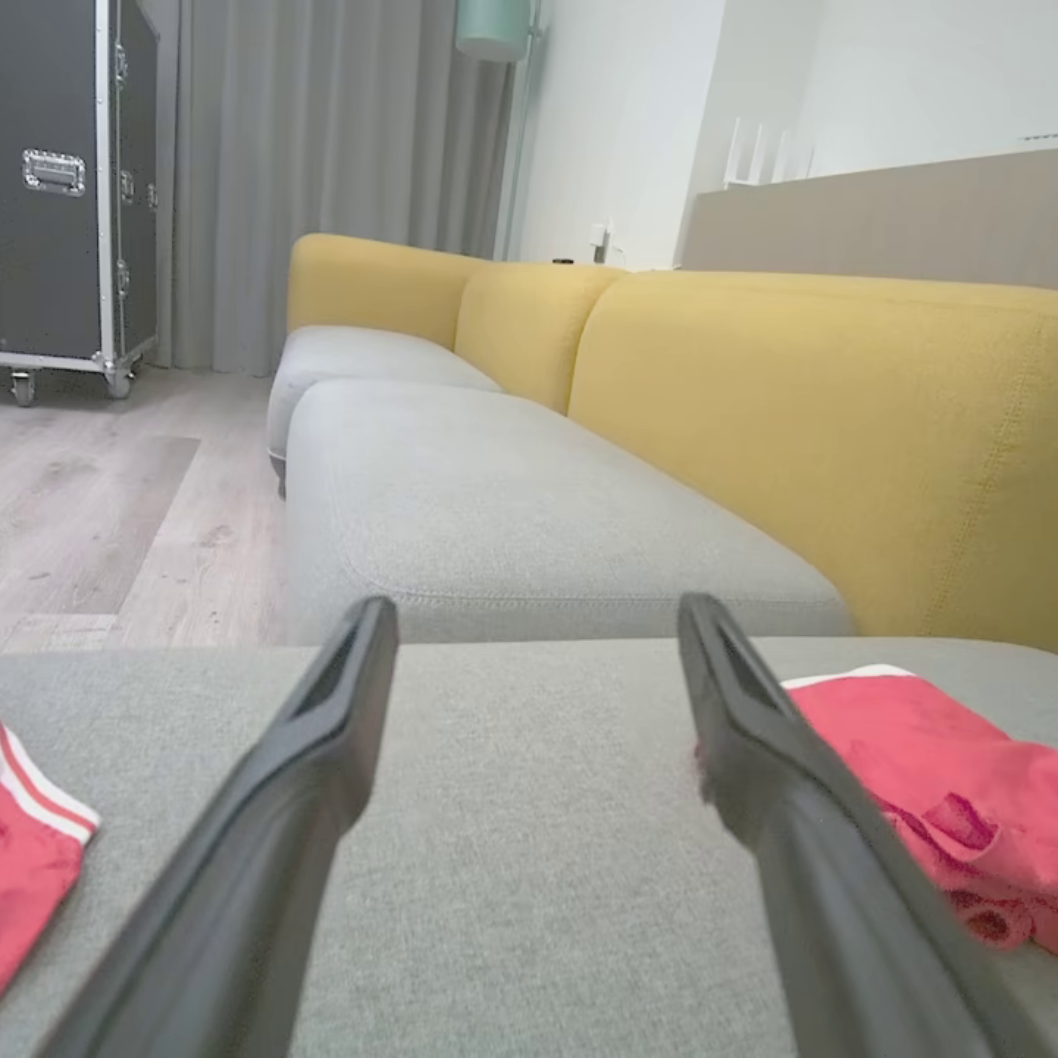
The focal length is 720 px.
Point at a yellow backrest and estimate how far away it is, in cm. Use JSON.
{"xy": [933, 423], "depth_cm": 75.4}
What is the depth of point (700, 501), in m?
0.973
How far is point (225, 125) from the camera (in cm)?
295.3
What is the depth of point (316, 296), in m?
2.594
